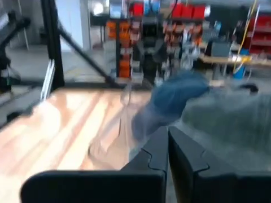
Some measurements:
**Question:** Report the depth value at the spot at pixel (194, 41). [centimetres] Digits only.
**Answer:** 212.3

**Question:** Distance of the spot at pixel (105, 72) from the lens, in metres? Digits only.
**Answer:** 0.736

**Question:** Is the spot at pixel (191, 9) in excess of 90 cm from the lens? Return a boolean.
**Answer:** True

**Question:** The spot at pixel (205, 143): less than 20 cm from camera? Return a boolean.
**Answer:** True

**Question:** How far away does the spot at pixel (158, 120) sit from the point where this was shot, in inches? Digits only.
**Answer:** 13.7

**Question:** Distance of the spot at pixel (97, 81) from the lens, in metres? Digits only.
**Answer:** 0.760

